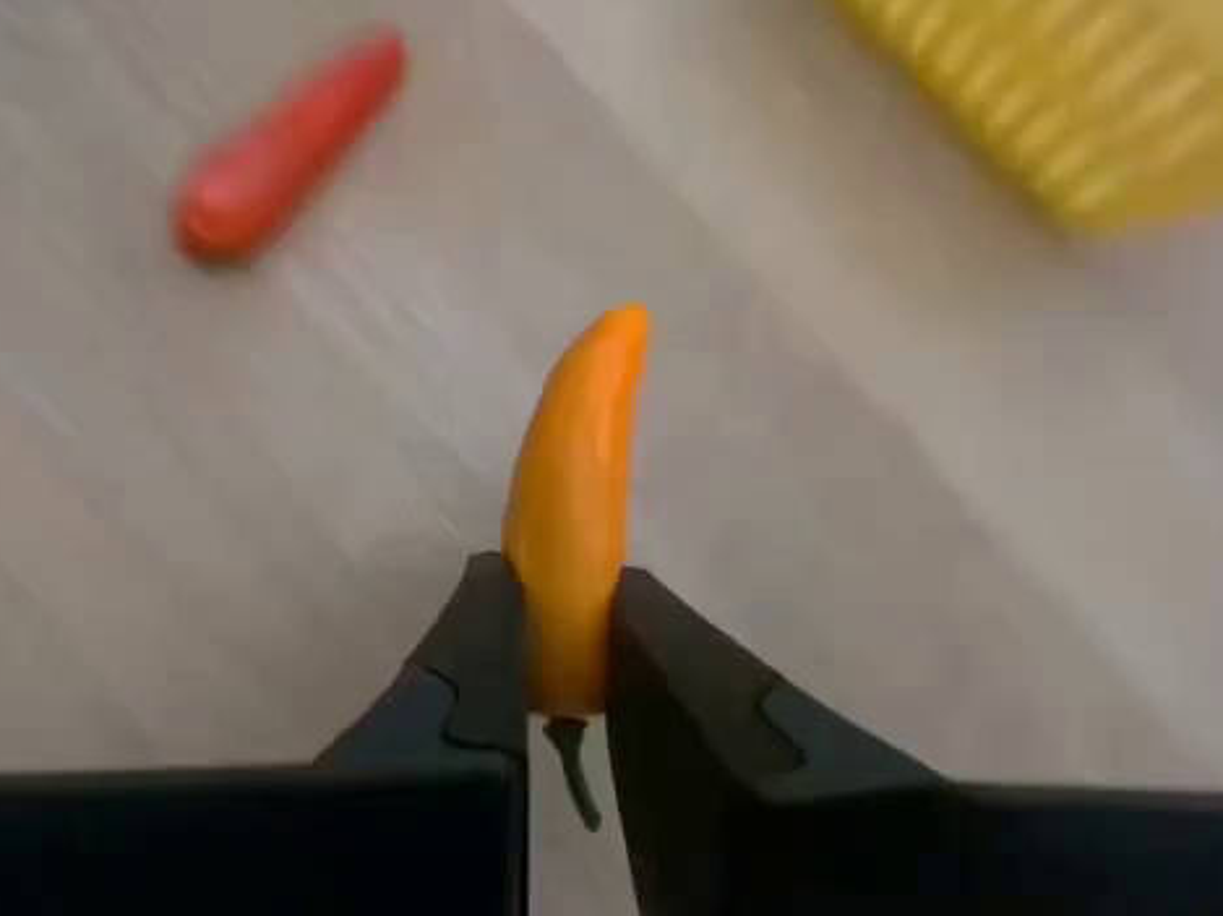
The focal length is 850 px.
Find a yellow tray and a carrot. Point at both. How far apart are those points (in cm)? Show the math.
Yellow tray: at (1135, 84), depth ≈ 12.4 cm
Carrot: at (254, 176), depth ≈ 14.7 cm
Offset in the image plane ≈ 13.7 cm
Depth offset = 14.7 − 12.4 = 2.3 cm
Distance = √(offset in the image plane² + depth offset²) = √(13.7² + 2.3²) = 13.9 cm
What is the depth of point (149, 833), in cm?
3.5
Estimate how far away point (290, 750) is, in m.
0.145
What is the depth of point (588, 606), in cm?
9.4
